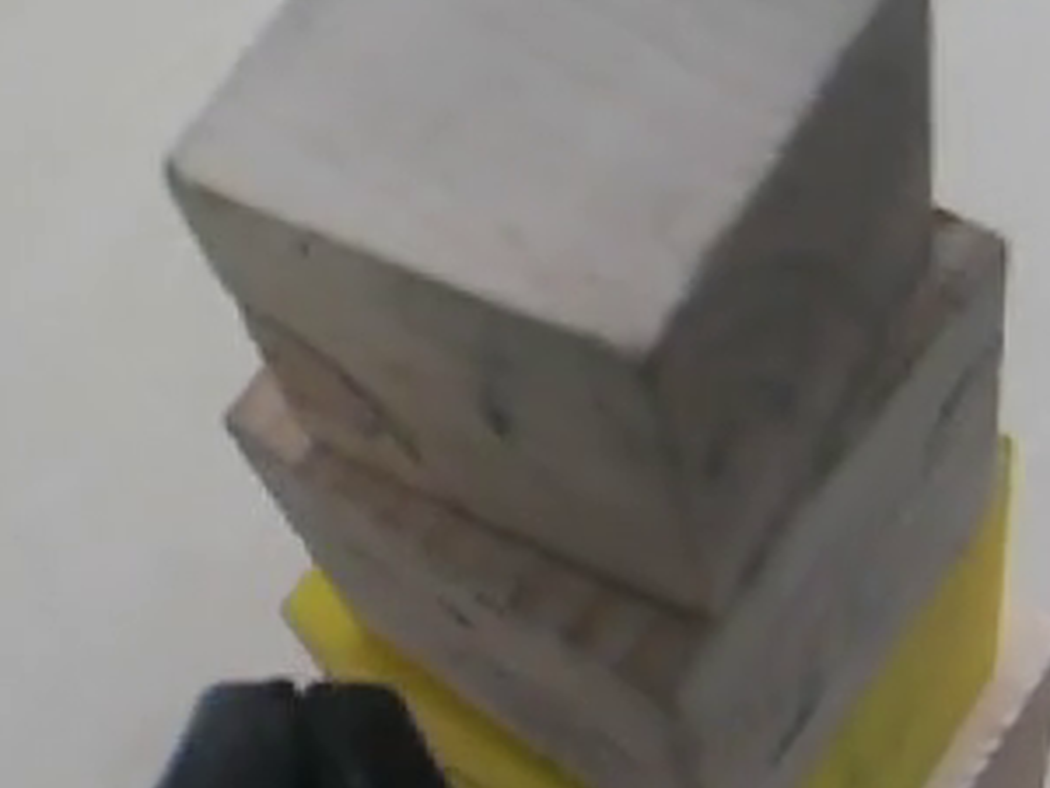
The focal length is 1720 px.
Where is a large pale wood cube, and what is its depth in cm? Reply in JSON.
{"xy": [558, 201], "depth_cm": 10.9}
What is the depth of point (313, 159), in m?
0.116
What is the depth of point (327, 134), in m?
0.117
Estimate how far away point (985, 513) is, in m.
0.182
